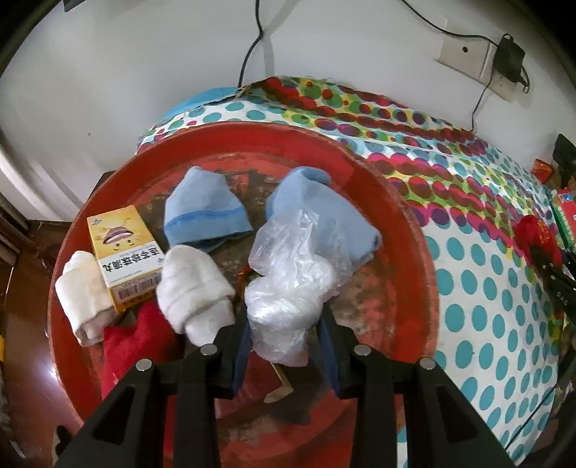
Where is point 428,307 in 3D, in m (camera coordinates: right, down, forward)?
(0.087, 0.036, 0.110)

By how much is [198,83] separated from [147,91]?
0.12m

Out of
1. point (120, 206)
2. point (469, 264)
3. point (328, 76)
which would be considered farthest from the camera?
point (328, 76)

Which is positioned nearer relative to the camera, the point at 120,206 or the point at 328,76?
the point at 120,206

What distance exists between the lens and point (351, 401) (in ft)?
0.39

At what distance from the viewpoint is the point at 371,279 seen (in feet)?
0.52

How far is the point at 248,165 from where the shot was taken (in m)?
0.22

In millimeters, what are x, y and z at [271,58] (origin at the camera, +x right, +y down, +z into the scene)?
(-19, -279, 236)

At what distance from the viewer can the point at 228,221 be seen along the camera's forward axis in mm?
161

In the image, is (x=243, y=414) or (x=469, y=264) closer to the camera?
(x=243, y=414)

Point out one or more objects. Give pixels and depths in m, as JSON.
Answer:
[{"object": "red basin", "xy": [414, 252], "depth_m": 0.132}]

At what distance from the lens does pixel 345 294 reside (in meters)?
0.15

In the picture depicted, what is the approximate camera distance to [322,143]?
0.18 m

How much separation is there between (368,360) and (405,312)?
0.09 m

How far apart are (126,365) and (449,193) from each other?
327 millimetres

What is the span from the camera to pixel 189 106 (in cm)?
24.6

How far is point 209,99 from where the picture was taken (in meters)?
0.24

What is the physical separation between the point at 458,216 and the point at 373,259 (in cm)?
12.7
